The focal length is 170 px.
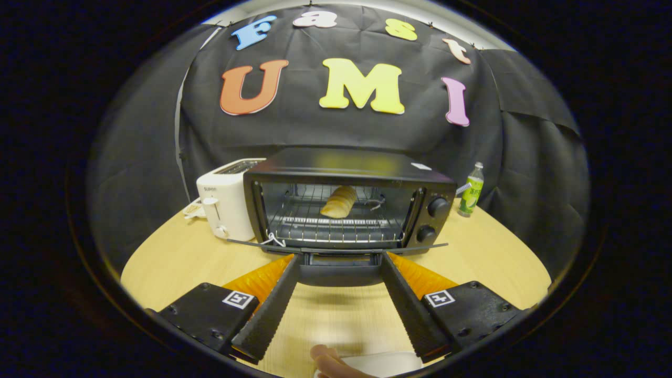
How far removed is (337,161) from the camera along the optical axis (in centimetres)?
27.2

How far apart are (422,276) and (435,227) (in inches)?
7.54

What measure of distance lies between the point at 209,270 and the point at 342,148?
579 mm

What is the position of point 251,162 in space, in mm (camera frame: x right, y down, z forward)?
(-231, -100, 398)

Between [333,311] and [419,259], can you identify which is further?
[419,259]

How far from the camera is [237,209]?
0.886 ft

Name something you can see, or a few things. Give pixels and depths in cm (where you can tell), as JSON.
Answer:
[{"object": "black toaster oven", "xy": [347, 174], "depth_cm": 20.9}, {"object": "bread roll", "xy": [339, 201]}, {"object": "green bottle", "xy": [471, 195], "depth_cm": 42.6}, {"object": "wire rack", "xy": [325, 229]}, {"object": "white slot toaster", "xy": [225, 202], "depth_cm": 25.9}, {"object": "white plate", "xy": [382, 363]}]

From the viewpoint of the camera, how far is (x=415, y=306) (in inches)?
2.58

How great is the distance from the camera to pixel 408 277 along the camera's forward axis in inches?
3.92

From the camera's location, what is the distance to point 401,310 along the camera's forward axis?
0.081 m

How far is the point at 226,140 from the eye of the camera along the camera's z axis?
54.9 cm

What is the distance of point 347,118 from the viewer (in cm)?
57.2

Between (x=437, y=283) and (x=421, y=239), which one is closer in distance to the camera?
(x=437, y=283)

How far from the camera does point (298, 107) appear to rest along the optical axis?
0.544 metres

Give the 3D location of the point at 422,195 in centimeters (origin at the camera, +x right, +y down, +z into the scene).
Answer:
(12.1, 0.0, 23.1)

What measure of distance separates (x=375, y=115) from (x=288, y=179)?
0.529 meters

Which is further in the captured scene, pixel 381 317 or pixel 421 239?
pixel 421 239

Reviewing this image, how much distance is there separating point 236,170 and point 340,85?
1.722 ft
